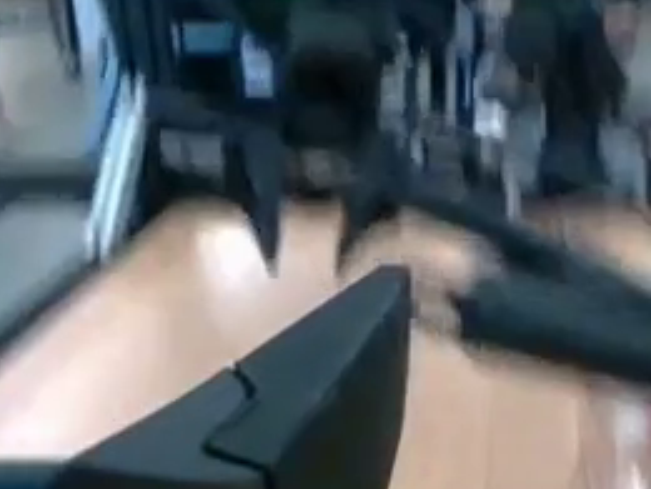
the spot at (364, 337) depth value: 8 centimetres
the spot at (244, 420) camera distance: 7 centimetres
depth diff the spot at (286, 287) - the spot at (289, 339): 49 centimetres
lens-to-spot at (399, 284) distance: 10 centimetres
